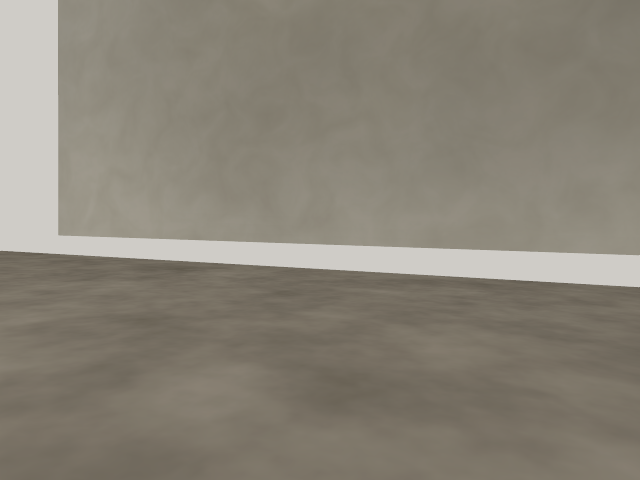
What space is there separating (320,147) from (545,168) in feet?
5.136

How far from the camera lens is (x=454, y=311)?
2.427ft

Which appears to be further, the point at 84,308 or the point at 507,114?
the point at 507,114

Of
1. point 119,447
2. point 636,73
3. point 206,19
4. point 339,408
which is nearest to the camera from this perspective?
point 119,447

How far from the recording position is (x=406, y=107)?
10.186 feet

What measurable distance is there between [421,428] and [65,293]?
0.792 metres

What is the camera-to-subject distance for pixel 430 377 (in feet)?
1.348

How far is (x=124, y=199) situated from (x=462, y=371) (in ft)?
13.848

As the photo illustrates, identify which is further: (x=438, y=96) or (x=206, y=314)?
(x=438, y=96)

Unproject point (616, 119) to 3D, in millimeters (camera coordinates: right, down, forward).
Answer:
(1787, -726, 2633)

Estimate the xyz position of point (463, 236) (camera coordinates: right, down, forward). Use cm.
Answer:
(97.9, -2.4, 297.9)

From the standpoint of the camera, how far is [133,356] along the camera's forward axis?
18.09 inches

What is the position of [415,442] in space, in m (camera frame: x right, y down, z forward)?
(0.062, 0.133, 0.286)

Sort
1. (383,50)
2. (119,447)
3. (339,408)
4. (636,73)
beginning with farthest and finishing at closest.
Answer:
1. (383,50)
2. (636,73)
3. (339,408)
4. (119,447)

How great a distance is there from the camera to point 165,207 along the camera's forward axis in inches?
155.05

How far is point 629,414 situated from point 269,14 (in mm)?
3766

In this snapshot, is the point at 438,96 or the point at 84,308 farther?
the point at 438,96

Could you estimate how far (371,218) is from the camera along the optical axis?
10.563 ft

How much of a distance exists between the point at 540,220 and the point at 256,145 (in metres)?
2.179

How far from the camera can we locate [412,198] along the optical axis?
3103 mm

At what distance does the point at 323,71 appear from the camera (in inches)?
131.33

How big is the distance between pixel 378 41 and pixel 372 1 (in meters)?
0.299

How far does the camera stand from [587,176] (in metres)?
2.696
